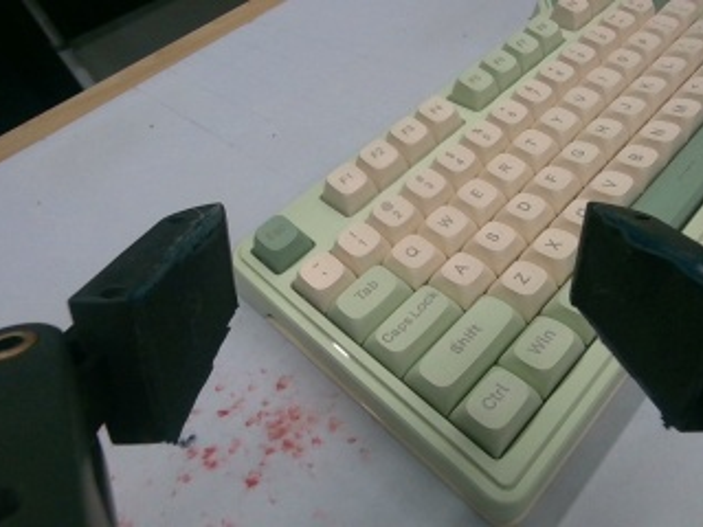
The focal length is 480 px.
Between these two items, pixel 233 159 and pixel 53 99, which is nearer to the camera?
pixel 233 159

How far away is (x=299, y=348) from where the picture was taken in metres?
0.194

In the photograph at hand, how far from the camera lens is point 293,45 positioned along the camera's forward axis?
1.266 feet

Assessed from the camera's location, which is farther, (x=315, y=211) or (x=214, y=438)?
(x=315, y=211)

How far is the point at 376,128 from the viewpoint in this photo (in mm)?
286

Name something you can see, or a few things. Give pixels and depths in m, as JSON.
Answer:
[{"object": "kbd", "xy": [528, 273], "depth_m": 0.158}]

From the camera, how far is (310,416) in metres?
0.177

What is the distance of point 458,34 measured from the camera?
0.339 m

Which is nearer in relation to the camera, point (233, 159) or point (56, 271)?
point (56, 271)

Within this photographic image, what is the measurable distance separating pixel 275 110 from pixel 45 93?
5.031 feet

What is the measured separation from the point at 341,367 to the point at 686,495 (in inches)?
4.32

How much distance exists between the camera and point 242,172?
28.7 centimetres

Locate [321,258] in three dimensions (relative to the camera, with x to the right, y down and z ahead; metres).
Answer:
(-0.011, -0.002, 0.178)

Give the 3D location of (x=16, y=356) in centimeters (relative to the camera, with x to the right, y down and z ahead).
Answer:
(-4.7, 1.3, 6.9)

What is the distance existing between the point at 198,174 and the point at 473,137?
0.173 metres

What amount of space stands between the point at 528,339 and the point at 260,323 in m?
0.115

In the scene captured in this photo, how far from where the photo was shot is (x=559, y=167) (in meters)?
0.186

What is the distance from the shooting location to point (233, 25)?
453 mm
